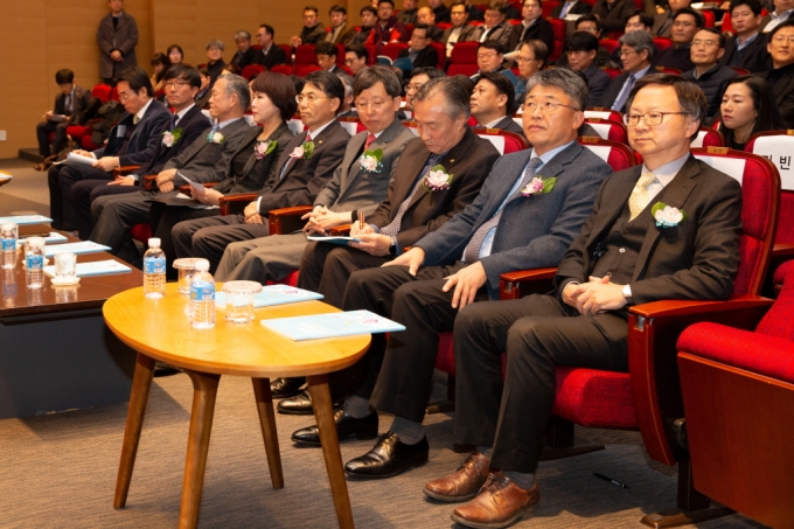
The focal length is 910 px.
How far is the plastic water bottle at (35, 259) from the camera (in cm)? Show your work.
Endpoints: (35, 236), (33, 289)
Physical size ≈ 17.7 cm
Apparent size = √((35 - 33)² + (289 - 236)²) = 53 px
Distance = focal length · physical size / apparent size = 910 · 17.7 / 53 = 303.9 cm
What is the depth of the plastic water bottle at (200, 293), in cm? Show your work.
Endpoints: (202, 258), (202, 329)
Physical size ≈ 17.0 cm
Apparent size = 329 - 258 = 71 px
Distance = focal length · physical size / apparent size = 910 · 17.0 / 71 = 217.9 cm
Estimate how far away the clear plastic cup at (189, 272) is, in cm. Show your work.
Endpoints: (172, 265), (209, 265)
Physical size ≈ 10.7 cm
Apparent size = 209 - 172 = 37 px
Distance = focal length · physical size / apparent size = 910 · 10.7 / 37 = 263.2 cm
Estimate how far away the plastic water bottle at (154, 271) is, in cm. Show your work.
Endpoints: (154, 237), (154, 298)
Physical size ≈ 17.1 cm
Apparent size = 298 - 237 = 61 px
Distance = focal length · physical size / apparent size = 910 · 17.1 / 61 = 255.1 cm
